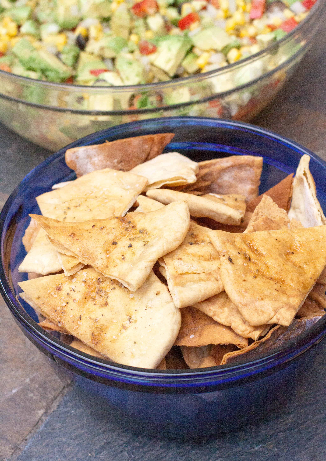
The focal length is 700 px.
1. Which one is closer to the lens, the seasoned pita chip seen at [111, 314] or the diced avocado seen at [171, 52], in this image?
the seasoned pita chip
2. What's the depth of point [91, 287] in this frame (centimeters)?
31.0 cm
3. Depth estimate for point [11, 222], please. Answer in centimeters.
35.8 cm
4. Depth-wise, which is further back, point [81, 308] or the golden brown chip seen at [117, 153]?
the golden brown chip seen at [117, 153]
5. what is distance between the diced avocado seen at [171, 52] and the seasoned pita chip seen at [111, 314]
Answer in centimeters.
24.5 cm
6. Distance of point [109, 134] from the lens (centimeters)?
39.2 cm
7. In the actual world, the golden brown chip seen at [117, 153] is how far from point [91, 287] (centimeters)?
8.7 cm
